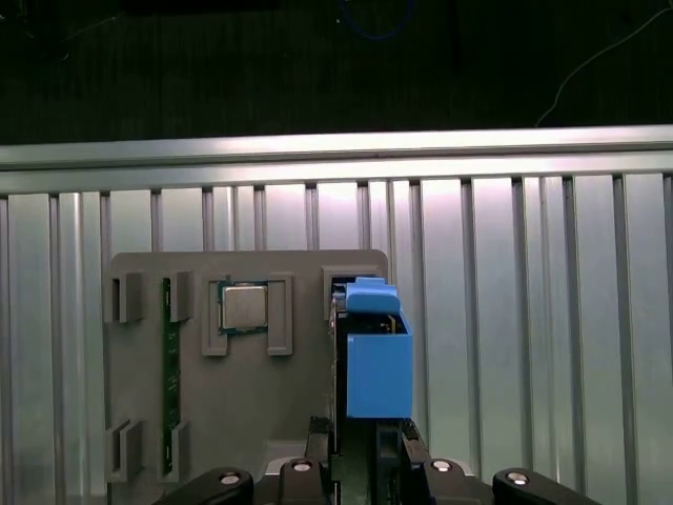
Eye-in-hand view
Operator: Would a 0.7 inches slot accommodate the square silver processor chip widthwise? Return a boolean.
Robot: False
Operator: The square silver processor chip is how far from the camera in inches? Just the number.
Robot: 11.7
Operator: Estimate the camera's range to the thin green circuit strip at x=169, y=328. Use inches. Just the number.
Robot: 11.4
